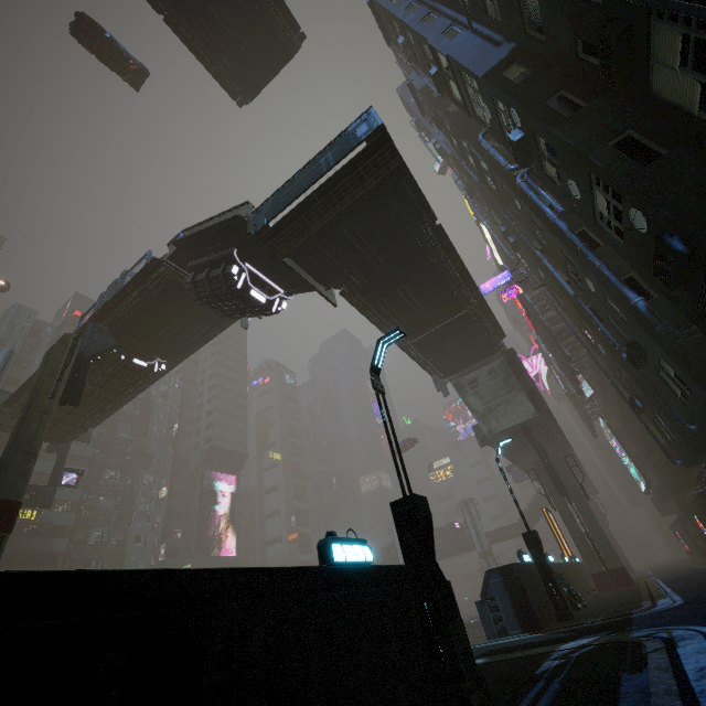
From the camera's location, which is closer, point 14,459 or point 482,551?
point 14,459

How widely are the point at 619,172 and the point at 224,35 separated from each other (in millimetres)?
23003

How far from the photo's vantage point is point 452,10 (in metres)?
16.3

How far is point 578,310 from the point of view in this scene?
62.8 feet

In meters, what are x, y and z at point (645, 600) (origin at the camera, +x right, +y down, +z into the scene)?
(10.62, 8.98, 12.80)

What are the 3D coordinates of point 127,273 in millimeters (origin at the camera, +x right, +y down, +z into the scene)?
(-13950, -4945, 21828)

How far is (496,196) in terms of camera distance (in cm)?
2175

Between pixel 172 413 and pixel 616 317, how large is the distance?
7155 cm

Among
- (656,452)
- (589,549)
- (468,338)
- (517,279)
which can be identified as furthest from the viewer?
(517,279)

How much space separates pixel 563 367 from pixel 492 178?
24.4 meters

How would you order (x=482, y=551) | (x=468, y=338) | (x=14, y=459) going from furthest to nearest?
(x=482, y=551) → (x=468, y=338) → (x=14, y=459)

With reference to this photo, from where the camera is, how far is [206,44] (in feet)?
67.2

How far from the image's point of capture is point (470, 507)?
196 feet

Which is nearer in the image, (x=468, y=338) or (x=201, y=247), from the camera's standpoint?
(x=201, y=247)

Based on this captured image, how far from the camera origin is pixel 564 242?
14781mm

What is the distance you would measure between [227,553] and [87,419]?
52463mm

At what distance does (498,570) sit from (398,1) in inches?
1189

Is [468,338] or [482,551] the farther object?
[482,551]

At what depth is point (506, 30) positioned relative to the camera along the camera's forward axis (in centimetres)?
1262

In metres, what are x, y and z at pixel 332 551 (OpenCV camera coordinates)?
(-0.32, 3.11, 5.55)

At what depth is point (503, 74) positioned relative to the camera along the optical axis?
1234cm

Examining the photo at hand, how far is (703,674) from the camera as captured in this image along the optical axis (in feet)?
13.8

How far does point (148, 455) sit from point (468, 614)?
73312 millimetres
